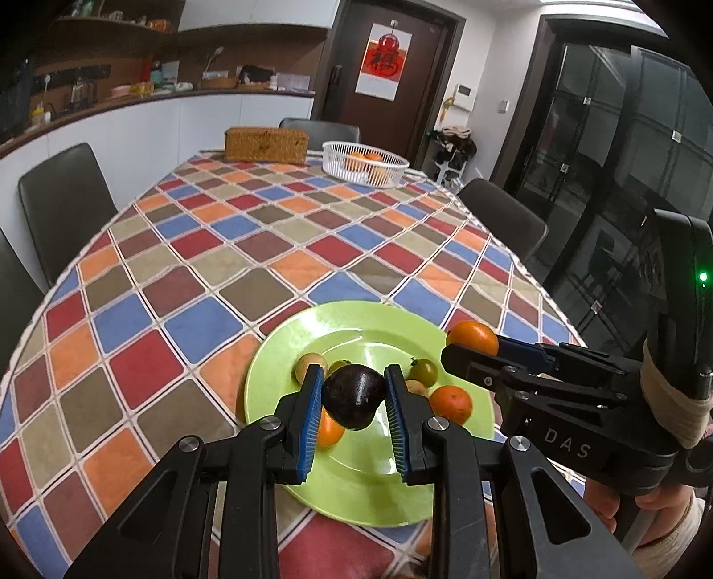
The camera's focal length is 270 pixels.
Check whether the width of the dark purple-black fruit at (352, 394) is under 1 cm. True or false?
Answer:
false
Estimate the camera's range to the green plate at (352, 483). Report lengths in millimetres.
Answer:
about 164 mm
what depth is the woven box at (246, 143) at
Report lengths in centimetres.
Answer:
about 66 cm
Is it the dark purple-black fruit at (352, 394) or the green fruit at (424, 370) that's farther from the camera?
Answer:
the green fruit
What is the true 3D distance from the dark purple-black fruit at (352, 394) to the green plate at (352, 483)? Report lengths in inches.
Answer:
about 4 in
